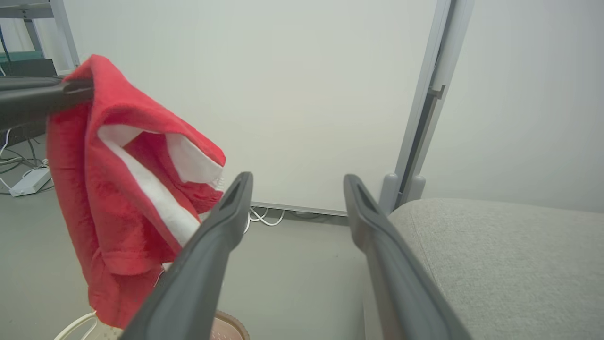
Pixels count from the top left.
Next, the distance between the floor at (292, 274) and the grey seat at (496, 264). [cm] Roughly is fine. Roughly 51 centimeters
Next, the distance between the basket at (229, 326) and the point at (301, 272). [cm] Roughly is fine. Roughly 30 centimeters
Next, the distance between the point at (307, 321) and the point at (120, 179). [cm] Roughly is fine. Roughly 57 centimeters
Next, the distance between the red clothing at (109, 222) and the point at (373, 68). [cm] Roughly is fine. Roughly 60 centimeters
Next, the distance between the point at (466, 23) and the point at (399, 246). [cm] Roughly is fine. Roughly 66 centimeters
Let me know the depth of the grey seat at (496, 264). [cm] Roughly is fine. Roughly 27 centimeters
